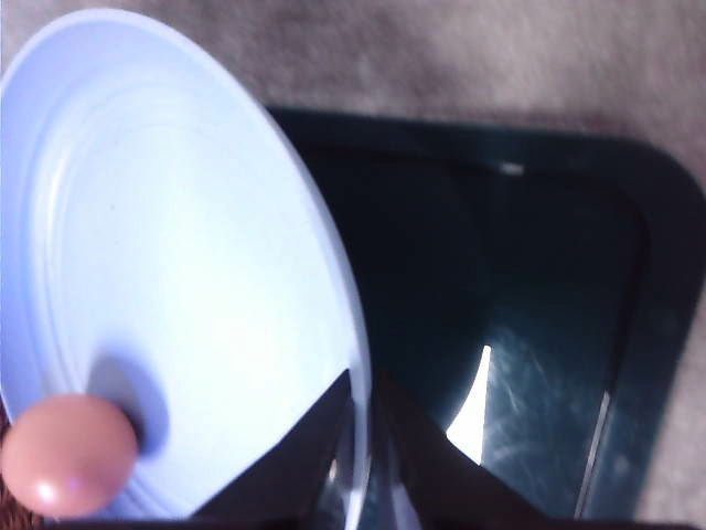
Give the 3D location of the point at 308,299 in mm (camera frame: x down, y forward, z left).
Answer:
(10, 131, 14)

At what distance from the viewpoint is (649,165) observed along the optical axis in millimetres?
109

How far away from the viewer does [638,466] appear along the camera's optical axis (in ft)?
0.413

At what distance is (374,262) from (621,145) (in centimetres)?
6.9

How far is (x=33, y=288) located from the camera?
0.210 metres

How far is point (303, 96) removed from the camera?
0.148m

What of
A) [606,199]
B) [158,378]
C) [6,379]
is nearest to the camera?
[606,199]

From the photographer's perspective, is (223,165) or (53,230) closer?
(223,165)

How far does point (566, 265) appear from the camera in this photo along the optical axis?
12.3 cm

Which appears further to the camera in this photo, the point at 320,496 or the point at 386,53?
the point at 386,53

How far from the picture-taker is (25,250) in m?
0.205

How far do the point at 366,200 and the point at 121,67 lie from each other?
0.080m

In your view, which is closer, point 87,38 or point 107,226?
point 87,38

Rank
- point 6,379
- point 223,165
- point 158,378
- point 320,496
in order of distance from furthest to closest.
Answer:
point 6,379
point 158,378
point 223,165
point 320,496

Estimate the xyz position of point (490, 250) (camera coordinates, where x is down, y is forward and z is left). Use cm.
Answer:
(-0.4, 13.0, -3.3)

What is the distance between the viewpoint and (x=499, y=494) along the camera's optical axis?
0.071 meters

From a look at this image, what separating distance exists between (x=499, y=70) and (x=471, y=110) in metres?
0.011

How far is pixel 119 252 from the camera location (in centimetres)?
18.1

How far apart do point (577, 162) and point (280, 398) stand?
0.101m

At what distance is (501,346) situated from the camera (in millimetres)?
134

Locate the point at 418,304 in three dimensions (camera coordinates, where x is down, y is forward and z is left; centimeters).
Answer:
(1.2, 14.2, -1.6)

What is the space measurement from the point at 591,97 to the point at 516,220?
1.28 inches

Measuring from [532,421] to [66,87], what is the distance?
172 millimetres
